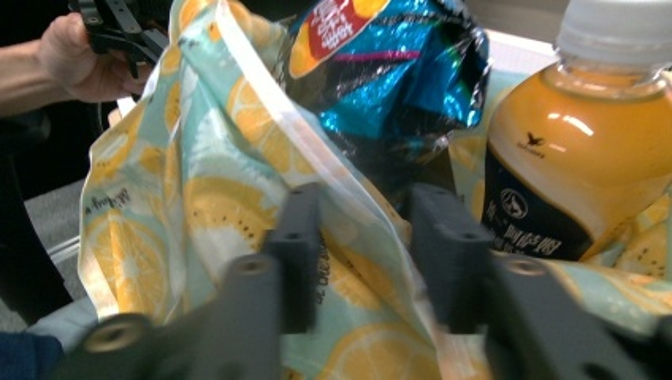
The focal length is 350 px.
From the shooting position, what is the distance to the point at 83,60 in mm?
261

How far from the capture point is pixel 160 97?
146mm

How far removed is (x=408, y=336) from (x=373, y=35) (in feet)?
0.322

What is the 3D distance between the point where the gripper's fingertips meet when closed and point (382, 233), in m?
0.025

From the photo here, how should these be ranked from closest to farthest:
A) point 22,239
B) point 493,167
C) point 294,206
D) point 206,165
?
point 294,206 → point 206,165 → point 493,167 → point 22,239

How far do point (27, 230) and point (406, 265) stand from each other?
54.4 cm

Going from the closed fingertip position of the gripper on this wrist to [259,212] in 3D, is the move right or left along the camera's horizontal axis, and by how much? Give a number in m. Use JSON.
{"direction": "left", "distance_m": 0.031}

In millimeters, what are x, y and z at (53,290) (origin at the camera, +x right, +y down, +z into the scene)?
(-409, 146, 495)

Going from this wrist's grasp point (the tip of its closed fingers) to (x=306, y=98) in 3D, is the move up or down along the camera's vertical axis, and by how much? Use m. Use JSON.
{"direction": "up", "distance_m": 0.043}

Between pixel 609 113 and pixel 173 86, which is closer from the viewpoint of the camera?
pixel 609 113

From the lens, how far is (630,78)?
0.332 ft

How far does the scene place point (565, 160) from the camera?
0.108 metres

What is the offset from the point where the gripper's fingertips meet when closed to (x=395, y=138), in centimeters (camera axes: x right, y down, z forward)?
(1.2, -2.4, 0.7)

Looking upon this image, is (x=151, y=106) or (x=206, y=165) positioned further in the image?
(x=151, y=106)

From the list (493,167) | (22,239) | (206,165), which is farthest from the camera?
(22,239)

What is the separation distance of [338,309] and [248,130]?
5.6cm

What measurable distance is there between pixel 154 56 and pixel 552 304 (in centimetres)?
25.2

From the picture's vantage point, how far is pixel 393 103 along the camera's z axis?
11.4 centimetres

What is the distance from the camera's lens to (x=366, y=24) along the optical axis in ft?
0.411

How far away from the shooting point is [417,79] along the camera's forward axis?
0.113 meters

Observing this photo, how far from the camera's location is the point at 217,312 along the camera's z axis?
0.055m

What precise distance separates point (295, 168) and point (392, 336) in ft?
0.165

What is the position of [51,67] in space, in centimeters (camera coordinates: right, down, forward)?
(-22.2, -9.6, 26.7)

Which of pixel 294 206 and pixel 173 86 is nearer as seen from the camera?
pixel 294 206

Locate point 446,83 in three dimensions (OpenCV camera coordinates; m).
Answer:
(0.036, -0.035, 0.112)

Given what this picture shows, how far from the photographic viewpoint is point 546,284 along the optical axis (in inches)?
2.42

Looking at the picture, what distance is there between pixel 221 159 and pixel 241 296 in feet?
0.180
